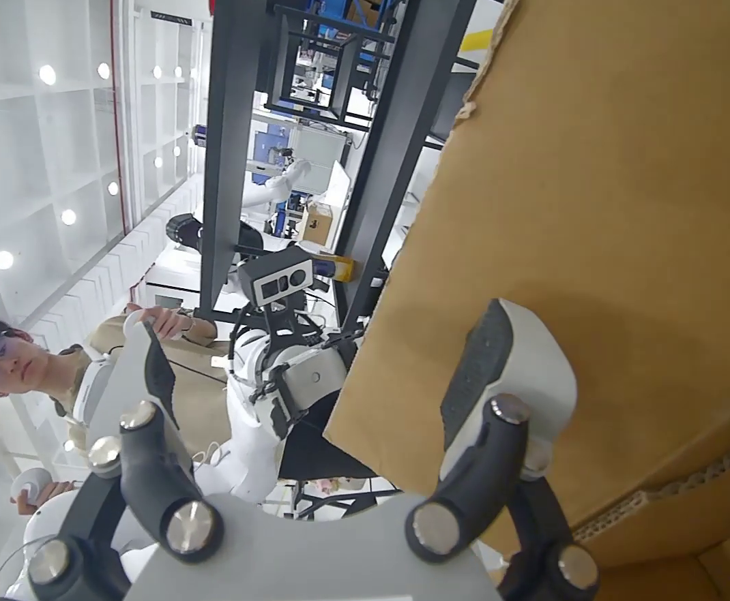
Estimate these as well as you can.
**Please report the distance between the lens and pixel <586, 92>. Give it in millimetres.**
100 millimetres

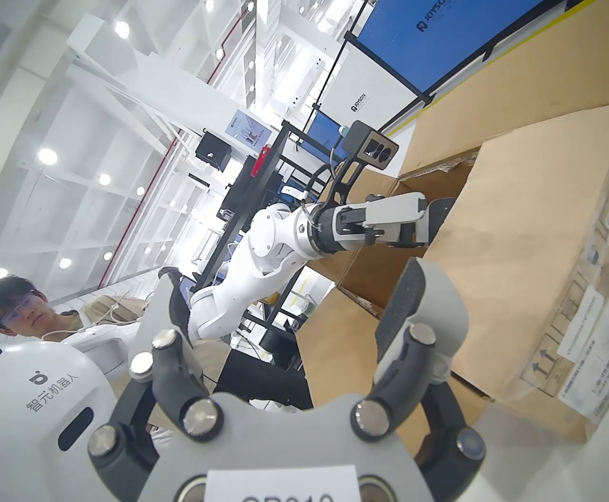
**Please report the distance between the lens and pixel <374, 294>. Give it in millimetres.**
414 millimetres

